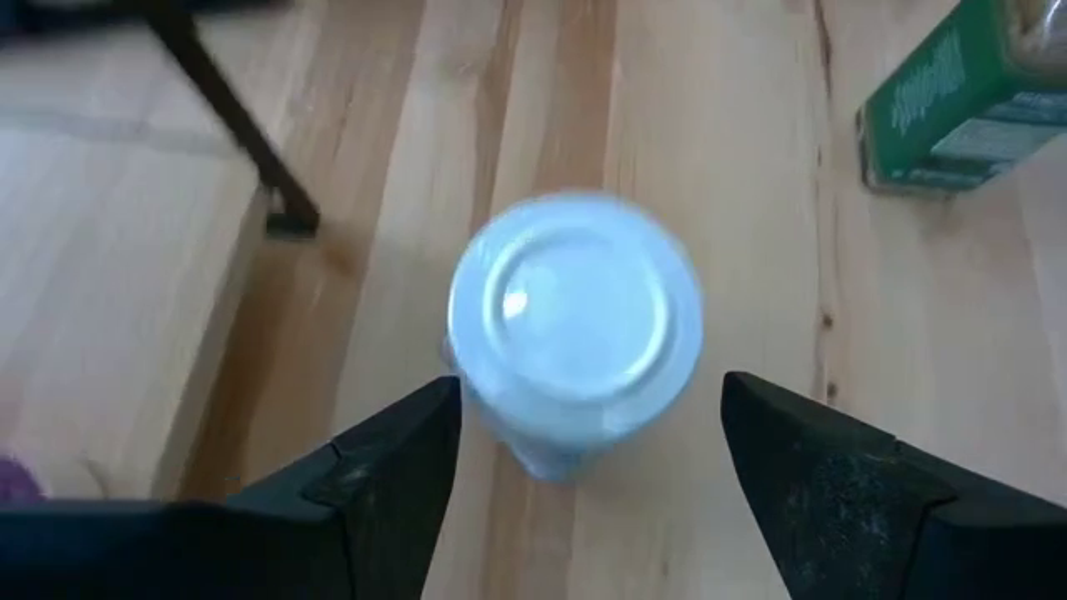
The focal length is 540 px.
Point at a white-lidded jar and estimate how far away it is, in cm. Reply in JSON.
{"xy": [576, 322], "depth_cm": 9.2}
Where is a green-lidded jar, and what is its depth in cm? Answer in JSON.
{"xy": [964, 110], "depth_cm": 17.7}
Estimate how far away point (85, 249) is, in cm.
15.7
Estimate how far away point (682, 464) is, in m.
0.190
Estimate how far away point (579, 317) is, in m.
0.092
